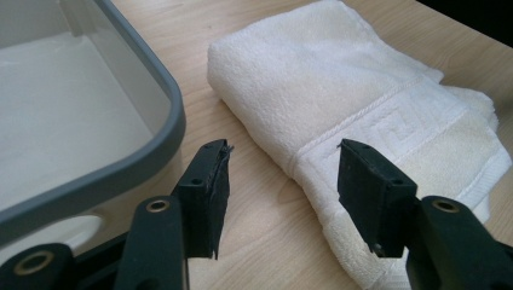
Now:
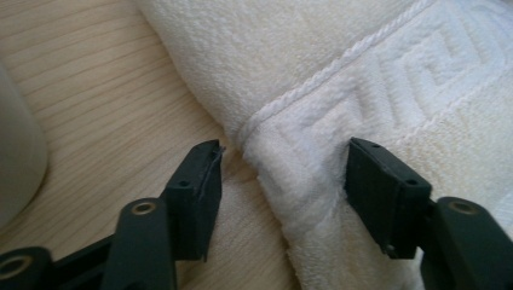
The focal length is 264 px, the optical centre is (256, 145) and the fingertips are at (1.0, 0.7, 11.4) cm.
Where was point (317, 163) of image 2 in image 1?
[331, 178]
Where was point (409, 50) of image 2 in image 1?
[379, 121]
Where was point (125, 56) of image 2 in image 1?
[215, 130]
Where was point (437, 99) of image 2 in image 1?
[400, 148]
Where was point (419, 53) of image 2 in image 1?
[385, 123]
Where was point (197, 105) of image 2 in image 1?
[263, 154]
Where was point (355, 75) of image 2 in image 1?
[348, 133]
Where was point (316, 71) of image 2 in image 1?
[327, 130]
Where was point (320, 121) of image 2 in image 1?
[332, 155]
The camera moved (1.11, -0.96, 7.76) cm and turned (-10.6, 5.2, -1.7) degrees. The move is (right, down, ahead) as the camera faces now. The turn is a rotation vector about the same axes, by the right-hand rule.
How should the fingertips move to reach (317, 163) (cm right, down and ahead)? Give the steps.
Match in image 1: (331, 178)
Lens distortion: small, but there's too little parallax to triangulate reliably
Depth ≈ 9.3 cm
Right of the camera = (x − centre x) × depth / focal length = (317 − 256) × 9.3 / 264 = 2.1 cm
Down from the camera = (y − centre y) × depth / focal length = (163 − 145) × 9.3 / 264 = 0.6 cm
Offset = (right, down, depth) − fingertips = (2.1, 0.6, 9.3) − (1.0, 0.7, 11.4) = (1.1, -0.1, -2.1) cm
Is that point where the fingertips would close? yes
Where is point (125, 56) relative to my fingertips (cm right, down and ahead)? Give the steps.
Match in image 1: (215, 130)
Lens distortion: small
Without the rotation = (215, 130) rotated by (10.6, -5.2, 1.7) degrees = (190, 77)
Disparity in x = 190 − 125 = 65 px
Pixels from centre = 190 − 256 = -66 px
Depth = (focal length × move right − pixels from centre × move ahead) / disparity = (264 × 1.11 − (-66) × 7.76) / 65 = (293.04 − (-512.16)) / 65 = 805.2 / 65 = 12.4 cm
Right of the camera = (x − centre x) × depth / focal length = (125 − 256) × 12.4 / 264 = -6.2 cm
Down from the camera = (y − centre y) × depth / focal length = (56 − 145) × 12.4 / 264 = -4.2 cm
Offset = (right, down, depth) − fingertips = (-6.2, -4.2, 12.4) − (1.0, 0.7, 11.4) = (-7.2, -4.9, 1.0) cm
Is that point where the fingertips would close? no
